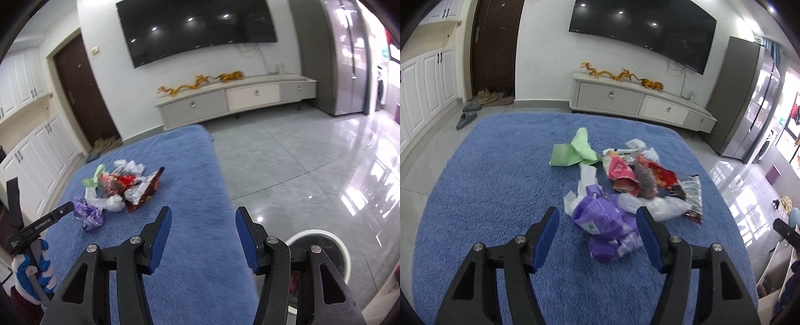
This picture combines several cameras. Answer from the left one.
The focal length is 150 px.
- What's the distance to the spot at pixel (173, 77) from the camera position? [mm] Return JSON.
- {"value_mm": 1342}
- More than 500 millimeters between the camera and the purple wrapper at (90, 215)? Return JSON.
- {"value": false}
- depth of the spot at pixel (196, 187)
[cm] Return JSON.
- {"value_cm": 28.6}
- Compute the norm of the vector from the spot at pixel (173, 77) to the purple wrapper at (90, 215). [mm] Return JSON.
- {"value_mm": 1505}
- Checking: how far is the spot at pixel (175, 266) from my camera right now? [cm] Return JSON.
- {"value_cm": 18.2}
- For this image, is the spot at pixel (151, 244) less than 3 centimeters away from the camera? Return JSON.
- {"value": false}
